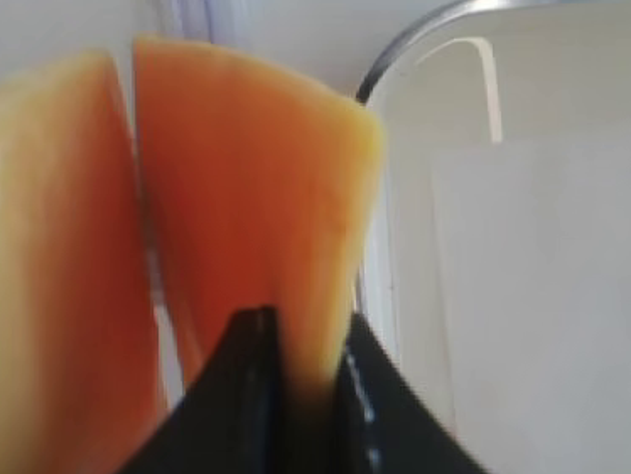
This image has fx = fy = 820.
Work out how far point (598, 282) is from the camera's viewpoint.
7.8 inches.
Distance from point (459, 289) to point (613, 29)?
2.7 inches.
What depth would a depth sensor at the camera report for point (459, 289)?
7.8 inches.
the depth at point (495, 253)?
7.7 inches.
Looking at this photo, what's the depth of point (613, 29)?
6.9 inches.
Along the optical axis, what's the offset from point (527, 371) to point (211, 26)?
-1.4 inches.
